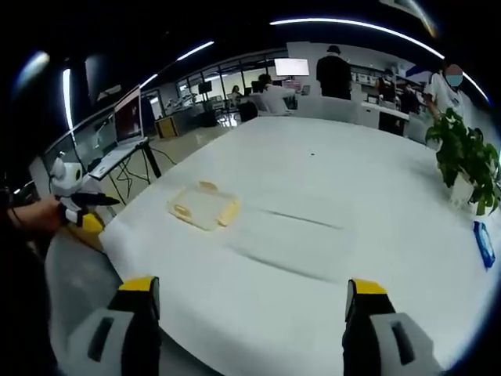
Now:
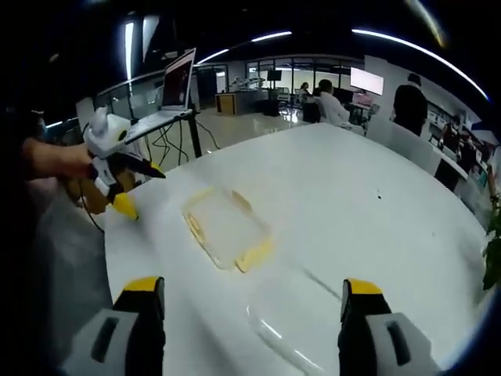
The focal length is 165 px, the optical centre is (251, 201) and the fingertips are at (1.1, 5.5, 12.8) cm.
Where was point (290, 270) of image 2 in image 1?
[258, 214]
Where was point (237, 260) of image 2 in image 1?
[219, 219]
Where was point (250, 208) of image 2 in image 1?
[216, 188]
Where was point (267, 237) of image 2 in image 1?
[235, 200]
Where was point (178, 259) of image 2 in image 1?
[175, 239]
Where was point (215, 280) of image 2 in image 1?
[205, 239]
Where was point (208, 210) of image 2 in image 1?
[187, 200]
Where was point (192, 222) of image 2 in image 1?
[179, 210]
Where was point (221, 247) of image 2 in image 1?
[204, 218]
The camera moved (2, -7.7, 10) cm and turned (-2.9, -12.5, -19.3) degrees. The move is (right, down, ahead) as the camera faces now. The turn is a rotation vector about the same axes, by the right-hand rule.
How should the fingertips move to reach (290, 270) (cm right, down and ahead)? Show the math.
In image 1: (258, 214)
Lens distortion: too large to triangulate
Depth by eye ≈ 22.0 cm
Right of the camera ≈ 5.6 cm
Down from the camera ≈ 10.1 cm
From the fingertips = (right, down, depth) - fingertips = (5.6, 10.1, 22.0) - (1.1, 5.5, 12.8) = (4.5, 4.6, 9.2) cm
Between the fingers? no
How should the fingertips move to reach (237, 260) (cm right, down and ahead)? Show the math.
In image 1: (219, 219)
Lens distortion: small
With the camera's turn undone = (219, 219) rotated by (2.9, 12.5, 19.3) degrees = (252, 205)
Parallax in y = 205 - 260 = -55 px
Pixels from centre = 205 - 201 = 4 px
Depth = (focal length × move down - pixels from centre × move ahead) / parallax = (165 × (-7.7) - 4 × 10) / (-55) = (-1270.5 - 40) / (-55) = -1310.5 / (-55) = 23.8 cm
Right of the camera ≈ -2.2 cm
Down from the camera ≈ 9.0 cm
From the fingertips = (right, down, depth) - fingertips = (-2.2, 9.0, 23.8) - (1.1, 5.5, 12.8) = (-3.3, 3.5, 11.0) cm
Between the fingers? no
